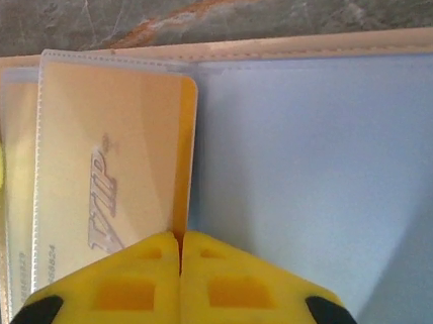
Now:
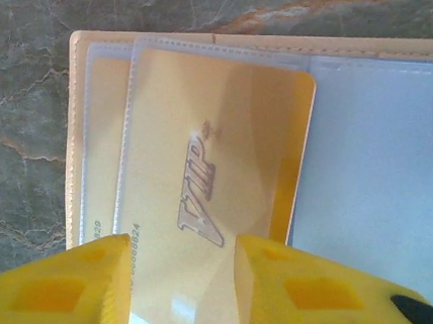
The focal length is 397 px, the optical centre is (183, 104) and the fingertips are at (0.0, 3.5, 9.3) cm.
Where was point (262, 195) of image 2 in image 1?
[159, 207]
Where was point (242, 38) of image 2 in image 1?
[138, 51]
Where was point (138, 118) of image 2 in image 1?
[46, 138]
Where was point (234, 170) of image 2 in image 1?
[133, 182]
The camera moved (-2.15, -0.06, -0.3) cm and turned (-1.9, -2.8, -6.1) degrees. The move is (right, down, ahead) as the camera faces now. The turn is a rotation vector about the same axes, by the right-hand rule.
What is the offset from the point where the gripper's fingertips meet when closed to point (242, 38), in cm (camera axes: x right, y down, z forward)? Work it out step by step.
In image 1: (138, 51)
Lens distortion: small
Without the rotation = (138, 51) rotated by (1.9, 2.8, 6.1) degrees = (164, 34)
Shift in x = 164 - 242 = -78 px
Pixels from centre = 164 - 183 = -19 px
Depth = (focal length · move right - pixels from centre · move ahead) / shift = (397 · (-2.15) - (-19) · (-0.3)) / (-78) = (-853.55 - 5.7) / (-78) = -859.25 / (-78) = 11.0 cm
Right of the camera = (x - centre x) · depth / focal length = (242 - 183) · 11.0 / 397 = 1.6 cm
Down from the camera = (y - centre y) · depth / focal length = (38 - 104) · 11.0 / 397 = -1.8 cm
Offset = (right, down, depth) - fingertips = (1.6, -1.8, 11.0) - (0.0, 3.5, 9.3) = (1.6, -5.3, 1.7) cm
Between the fingers? no
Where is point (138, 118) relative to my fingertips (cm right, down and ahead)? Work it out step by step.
In image 1: (46, 138)
Lens distortion: small
Without the rotation = (46, 138) rotated by (1.9, 2.8, 6.1) degrees = (65, 111)
Shift in x = 65 - 138 = -73 px
Pixels from centre = 65 - 183 = -118 px
Depth = (focal length · move right - pixels from centre · move ahead) / shift = (397 · (-2.15) - (-118) · (-0.3)) / (-73) = (-853.55 - 35.4) / (-73) = -888.95 / (-73) = 12.2 cm
Right of the camera = (x - centre x) · depth / focal length = (138 - 183) · 12.2 / 397 = -1.4 cm
Down from the camera = (y - centre y) · depth / focal length = (118 - 104) · 12.2 / 397 = 0.4 cm
Offset = (right, down, depth) - fingertips = (-1.4, 0.4, 12.2) - (0.0, 3.5, 9.3) = (-1.4, -3.1, 2.9) cm
Between the fingers? no
